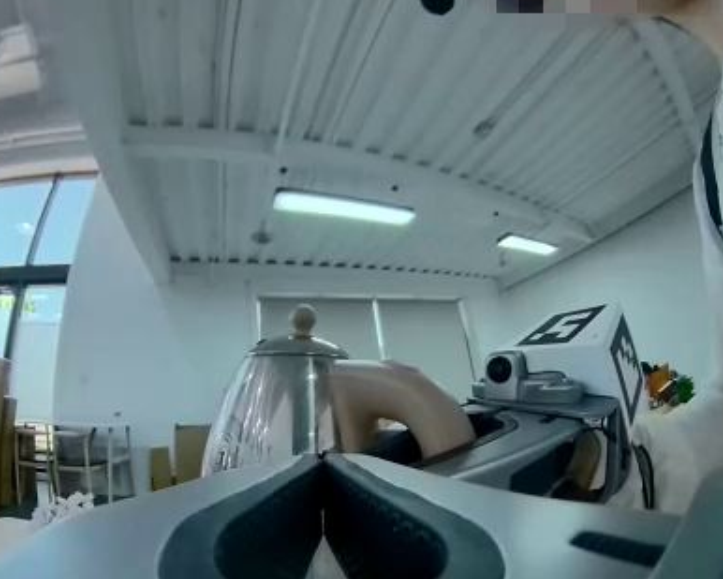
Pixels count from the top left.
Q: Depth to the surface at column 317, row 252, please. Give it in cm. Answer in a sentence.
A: The distance from the camera to the surface at column 317, row 252 is 361.6 centimetres.
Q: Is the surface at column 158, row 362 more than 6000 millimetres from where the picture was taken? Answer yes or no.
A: No.
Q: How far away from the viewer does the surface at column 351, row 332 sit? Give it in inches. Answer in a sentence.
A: The z-distance from the camera to the surface at column 351, row 332 is 158.8 inches.
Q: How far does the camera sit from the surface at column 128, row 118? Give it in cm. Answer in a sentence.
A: The range from the camera to the surface at column 128, row 118 is 133.8 centimetres.
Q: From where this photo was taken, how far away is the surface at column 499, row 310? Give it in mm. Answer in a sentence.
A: The camera sees the surface at column 499, row 310 at a depth of 5564 millimetres.
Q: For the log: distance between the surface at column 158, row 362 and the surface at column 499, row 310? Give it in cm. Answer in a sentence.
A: The actual distance between the surface at column 158, row 362 and the surface at column 499, row 310 is close to 585.3 centimetres.
